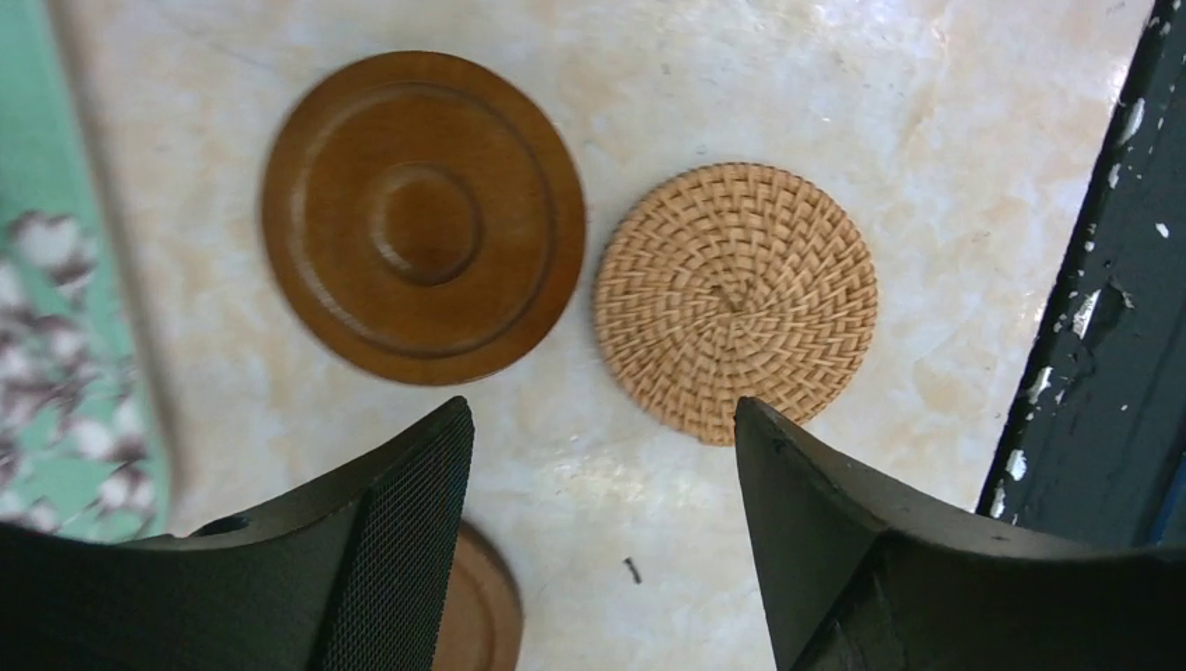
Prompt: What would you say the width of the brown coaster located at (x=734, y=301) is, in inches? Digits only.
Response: 3.9

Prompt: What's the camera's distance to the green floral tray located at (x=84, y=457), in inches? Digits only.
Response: 8.8

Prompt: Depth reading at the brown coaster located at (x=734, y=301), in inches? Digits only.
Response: 8.2

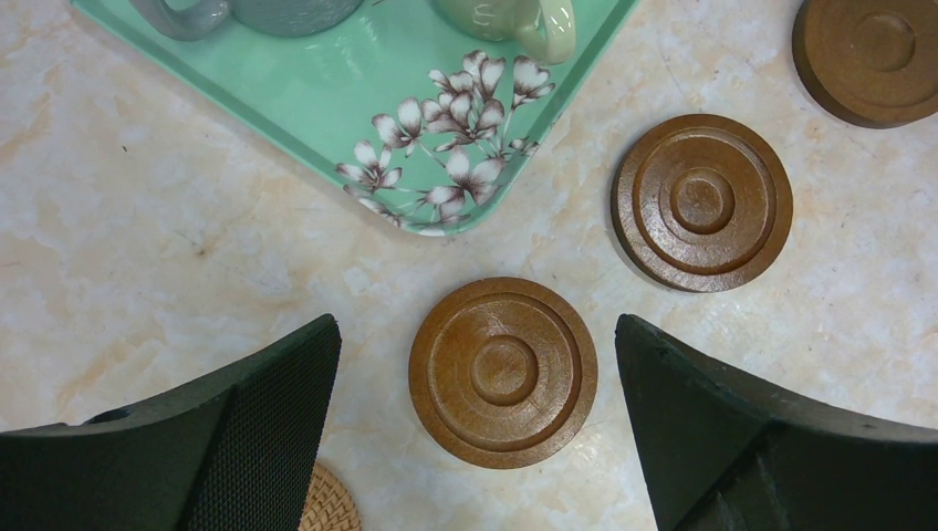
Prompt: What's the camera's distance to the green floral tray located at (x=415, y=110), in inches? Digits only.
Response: 11.5

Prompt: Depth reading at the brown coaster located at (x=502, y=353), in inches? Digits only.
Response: 11.0

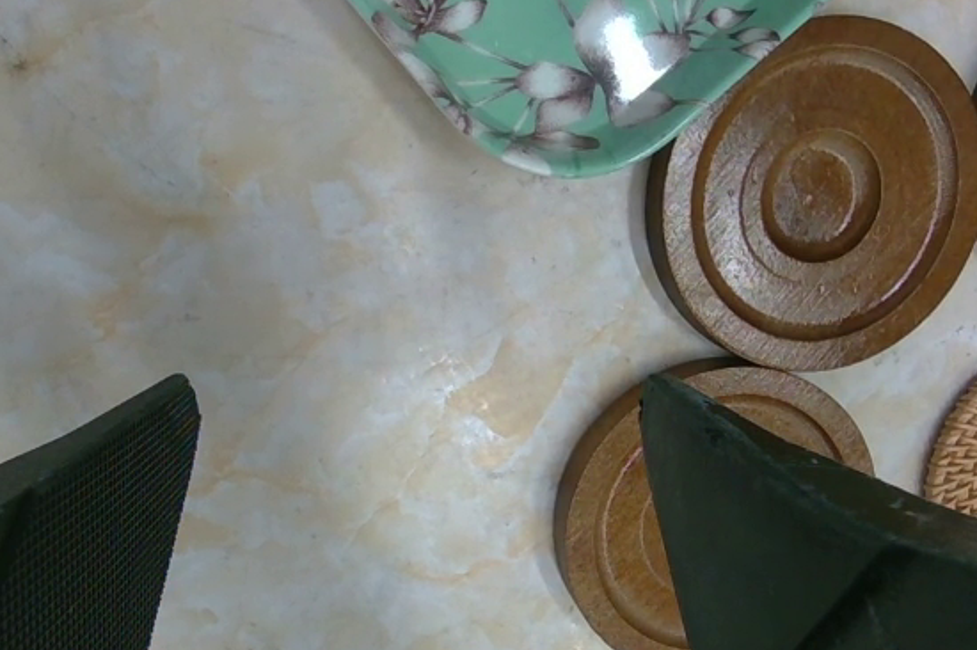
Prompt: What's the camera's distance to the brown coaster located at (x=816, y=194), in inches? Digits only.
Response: 9.4

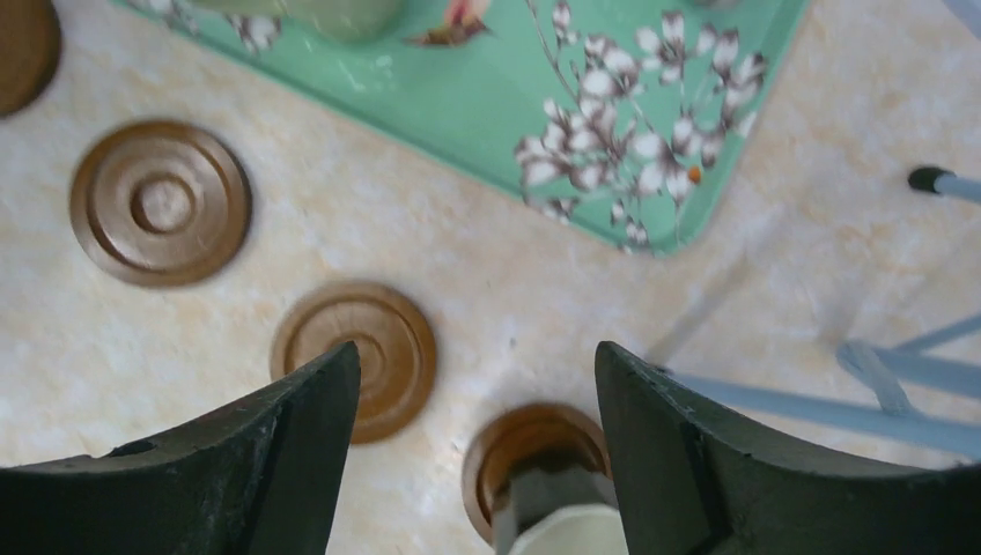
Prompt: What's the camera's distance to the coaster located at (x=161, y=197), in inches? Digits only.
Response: 12.7

